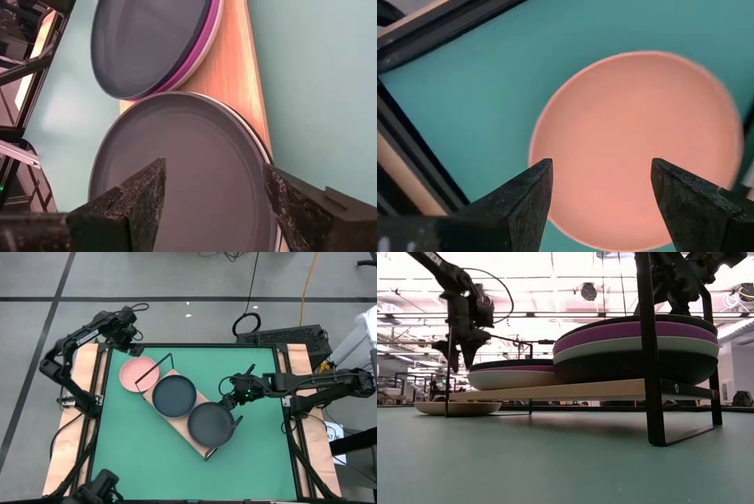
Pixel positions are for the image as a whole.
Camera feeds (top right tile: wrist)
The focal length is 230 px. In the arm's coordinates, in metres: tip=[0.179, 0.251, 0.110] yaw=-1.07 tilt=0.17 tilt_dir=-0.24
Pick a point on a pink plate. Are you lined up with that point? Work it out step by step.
Pink plate: at (636, 140)
Spot straight below the gripper: (587, 127)
Offset right in the picture ~ 0.046 m
Offset up in the picture ~ -0.014 m
Picture right, in the arm's axes = (cos(yaw), sin(yaw)) = (cos(-1.07), sin(-1.07)) = (0.480, -0.877)
Picture up, in the arm's axes = (-sin(yaw), cos(yaw)) = (0.877, 0.480)
Move = offset right * picture right + offset up * picture up = 0.046 * (0.480, -0.877) + (-0.014) * (0.877, 0.480) = (0.010, -0.047) m
Target = tip + move = (0.179, 0.251) + (0.010, -0.047) = (0.189, 0.204) m
Length of the move = sqrt(0.010**2 + (-0.047)**2) = 0.048 m
Lined up (within 0.02 m)? 0.048 >= 0.02, so no
